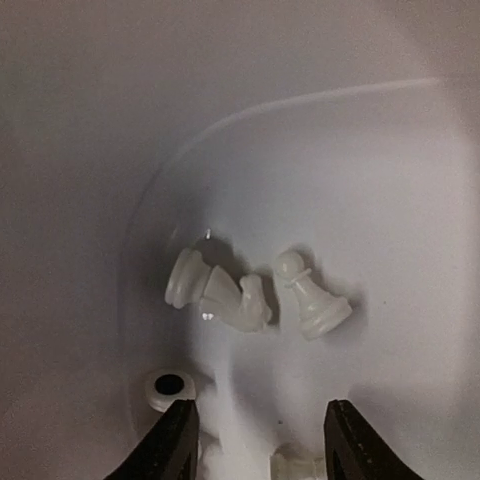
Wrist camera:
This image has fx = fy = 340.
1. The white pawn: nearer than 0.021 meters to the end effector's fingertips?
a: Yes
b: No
b
